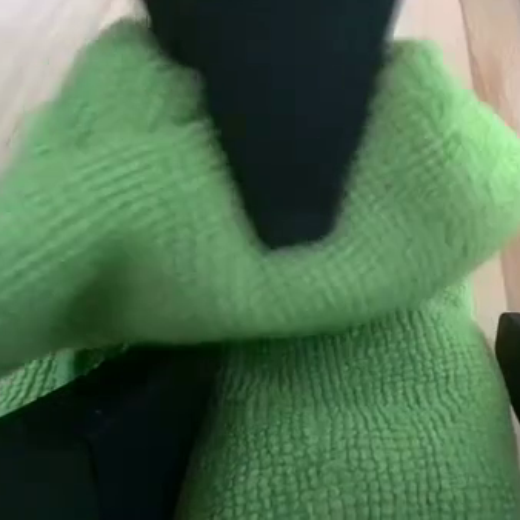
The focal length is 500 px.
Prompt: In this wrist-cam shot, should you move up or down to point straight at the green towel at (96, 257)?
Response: up

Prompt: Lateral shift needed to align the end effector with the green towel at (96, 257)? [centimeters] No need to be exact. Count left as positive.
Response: +4

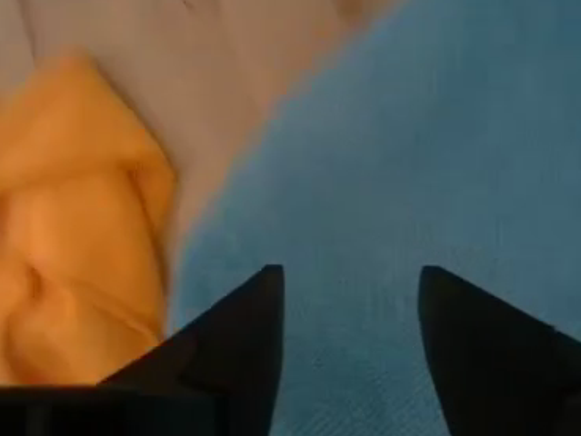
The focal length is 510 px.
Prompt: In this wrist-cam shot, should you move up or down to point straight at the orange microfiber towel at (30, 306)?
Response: down

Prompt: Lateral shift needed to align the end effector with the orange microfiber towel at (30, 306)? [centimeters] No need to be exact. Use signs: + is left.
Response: +12

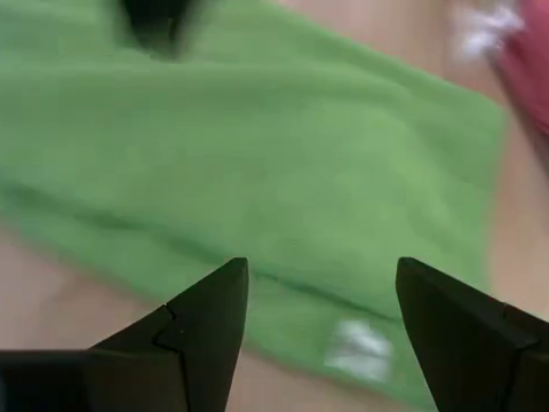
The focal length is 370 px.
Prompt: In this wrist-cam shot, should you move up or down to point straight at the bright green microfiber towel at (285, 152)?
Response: up

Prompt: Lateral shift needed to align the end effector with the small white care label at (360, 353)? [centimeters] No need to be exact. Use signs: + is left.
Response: -2

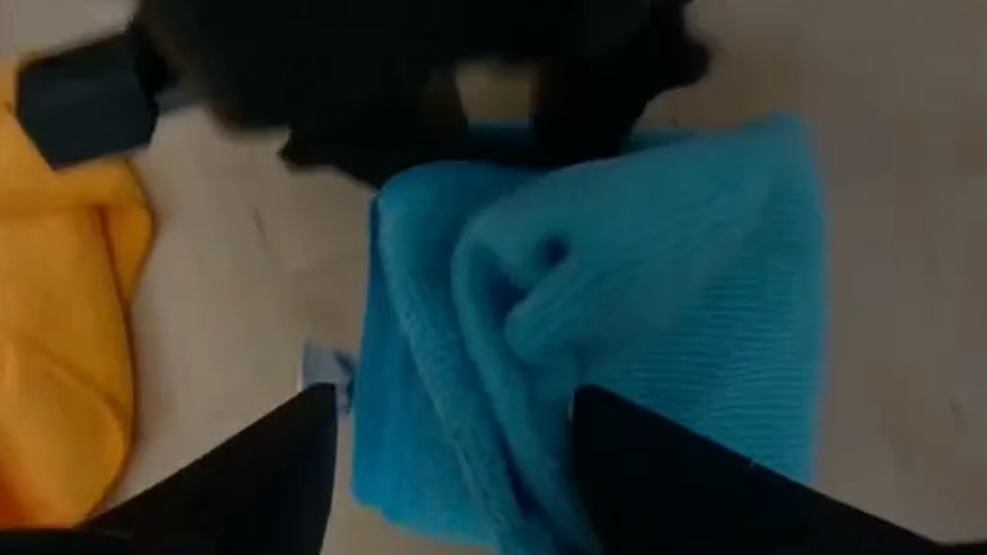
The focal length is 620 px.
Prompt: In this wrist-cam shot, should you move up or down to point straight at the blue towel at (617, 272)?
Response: up

